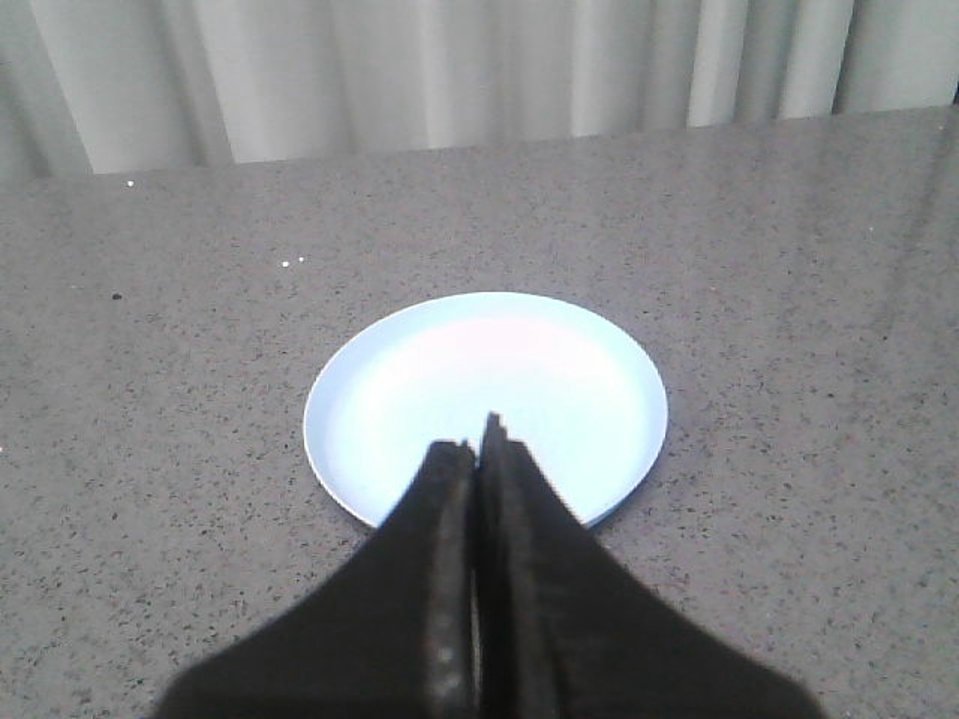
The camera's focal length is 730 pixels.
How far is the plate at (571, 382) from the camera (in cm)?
37.6
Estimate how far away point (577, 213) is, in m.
0.570
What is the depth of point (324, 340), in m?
0.466
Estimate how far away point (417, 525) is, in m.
0.090
